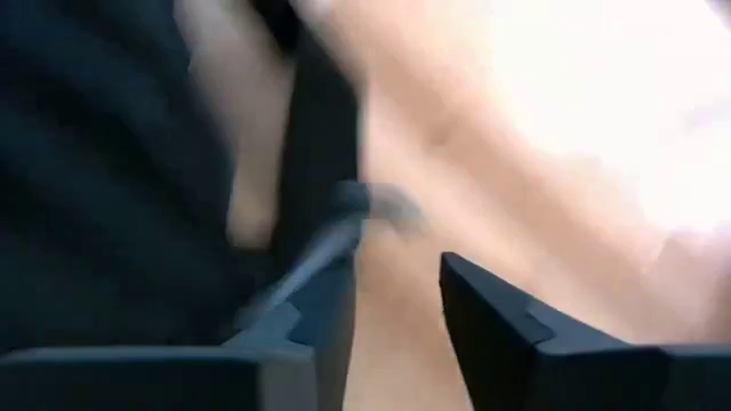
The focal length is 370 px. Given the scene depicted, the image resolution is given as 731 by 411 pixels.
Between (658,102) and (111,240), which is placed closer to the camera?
(111,240)

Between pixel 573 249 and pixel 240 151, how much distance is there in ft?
0.637

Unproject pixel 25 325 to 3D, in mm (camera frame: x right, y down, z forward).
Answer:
(-138, 48, 148)

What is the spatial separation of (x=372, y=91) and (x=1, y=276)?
7.35 inches

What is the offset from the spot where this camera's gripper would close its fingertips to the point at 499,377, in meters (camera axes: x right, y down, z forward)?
(0.015, 0.014, -0.039)

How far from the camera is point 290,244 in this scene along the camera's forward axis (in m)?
0.178

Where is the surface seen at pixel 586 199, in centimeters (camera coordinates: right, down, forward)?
(13.4, -0.5, 22.4)

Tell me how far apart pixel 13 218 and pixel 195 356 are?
0.591 ft

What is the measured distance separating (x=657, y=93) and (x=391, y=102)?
196 mm

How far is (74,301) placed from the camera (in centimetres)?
15.4

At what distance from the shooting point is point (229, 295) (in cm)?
16.9

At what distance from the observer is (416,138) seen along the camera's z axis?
0.206m

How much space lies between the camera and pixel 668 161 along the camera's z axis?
0.804 feet

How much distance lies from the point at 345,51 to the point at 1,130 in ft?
0.538

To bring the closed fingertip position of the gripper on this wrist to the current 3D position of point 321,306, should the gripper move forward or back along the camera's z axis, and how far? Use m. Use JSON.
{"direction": "back", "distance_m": 0.038}

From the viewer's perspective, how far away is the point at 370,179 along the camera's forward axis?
19.6cm

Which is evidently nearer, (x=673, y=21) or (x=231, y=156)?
(x=231, y=156)

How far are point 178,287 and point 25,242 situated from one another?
0.210 feet

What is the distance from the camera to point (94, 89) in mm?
173

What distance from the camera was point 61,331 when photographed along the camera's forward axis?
0.496ft

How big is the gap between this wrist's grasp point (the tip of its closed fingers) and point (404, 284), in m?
0.082

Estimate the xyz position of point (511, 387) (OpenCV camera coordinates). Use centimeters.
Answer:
(2.6, 3.3, 6.6)

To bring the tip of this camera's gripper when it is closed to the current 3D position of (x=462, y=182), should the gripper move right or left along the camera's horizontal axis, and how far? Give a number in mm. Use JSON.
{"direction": "right", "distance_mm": 43}

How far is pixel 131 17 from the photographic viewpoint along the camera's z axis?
181mm

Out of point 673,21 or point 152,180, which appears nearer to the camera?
point 152,180
